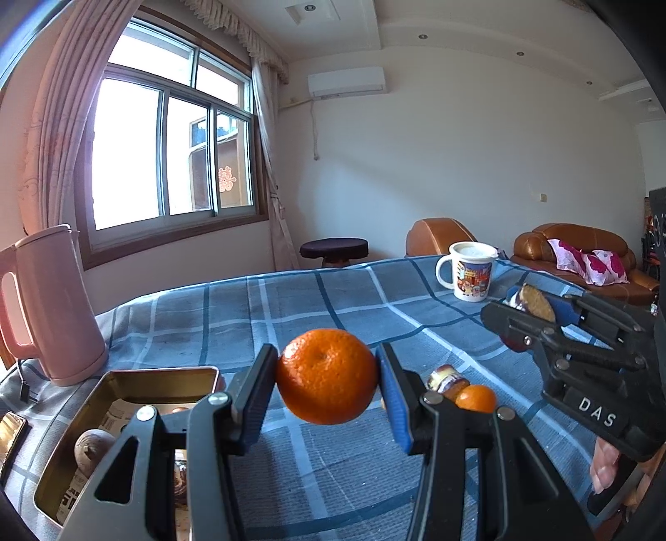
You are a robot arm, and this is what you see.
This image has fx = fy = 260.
<question>Is the spot at pixel 302,241 nearer the camera than the spot at pixel 262,393, or is it the reverse?</question>
<answer>spot at pixel 262,393</answer>
<question>Estimate how far from the lens the spot at pixel 340,316 is. I need it in cm. No need to be exact. Number only.</question>
<answer>41</answer>
<question>For the spot at pixel 345,201 and the spot at pixel 367,462, whose distance to the camera is larger?</question>
<answer>spot at pixel 345,201</answer>
<question>Compare the depth of the spot at pixel 371,144 and the spot at pixel 433,227. Which is farther?</question>
<answer>spot at pixel 371,144</answer>
<question>Tell me the distance between the spot at pixel 433,227 and the spot at pixel 371,144. I need it in cm. No need to be exact. Number only.</question>
<answer>136</answer>
<question>How far do you reckon the spot at pixel 302,241 is from the spot at pixel 262,393 in cm? No need to be exact. Number only.</question>
<answer>267</answer>
